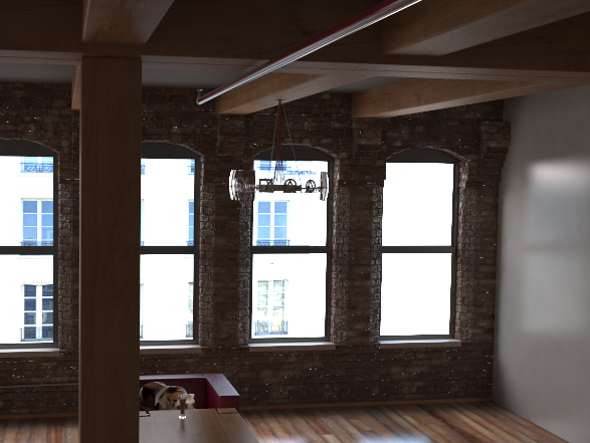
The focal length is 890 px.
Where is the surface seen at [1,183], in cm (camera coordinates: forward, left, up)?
(890, 299, 39)

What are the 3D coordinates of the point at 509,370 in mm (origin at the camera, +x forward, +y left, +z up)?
(9837, -2314, -1615)

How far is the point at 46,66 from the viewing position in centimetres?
731

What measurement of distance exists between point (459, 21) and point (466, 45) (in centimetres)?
53

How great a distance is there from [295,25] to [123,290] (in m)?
1.55

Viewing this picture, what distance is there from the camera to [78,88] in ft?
21.0

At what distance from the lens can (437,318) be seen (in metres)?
10.2

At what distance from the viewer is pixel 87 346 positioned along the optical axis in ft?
14.2

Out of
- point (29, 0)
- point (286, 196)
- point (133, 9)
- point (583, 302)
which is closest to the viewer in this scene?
point (133, 9)

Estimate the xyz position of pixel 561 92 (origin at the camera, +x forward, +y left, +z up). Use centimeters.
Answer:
(888, -258, 125)

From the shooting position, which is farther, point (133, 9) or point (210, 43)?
point (210, 43)

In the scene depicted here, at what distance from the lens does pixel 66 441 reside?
26.8 feet

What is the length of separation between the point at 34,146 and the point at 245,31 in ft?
17.1

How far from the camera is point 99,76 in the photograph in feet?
14.0

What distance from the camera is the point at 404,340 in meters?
10.1

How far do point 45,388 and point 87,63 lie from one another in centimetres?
552

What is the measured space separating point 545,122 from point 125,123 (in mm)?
5914

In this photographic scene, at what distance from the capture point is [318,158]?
9700mm

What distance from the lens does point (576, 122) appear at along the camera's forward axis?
340 inches

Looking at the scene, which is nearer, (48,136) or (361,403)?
(48,136)

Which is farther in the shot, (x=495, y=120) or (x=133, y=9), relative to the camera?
(x=495, y=120)

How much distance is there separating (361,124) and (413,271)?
1830 millimetres

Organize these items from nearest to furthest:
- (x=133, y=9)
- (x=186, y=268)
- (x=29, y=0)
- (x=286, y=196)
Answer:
(x=133, y=9) → (x=29, y=0) → (x=286, y=196) → (x=186, y=268)
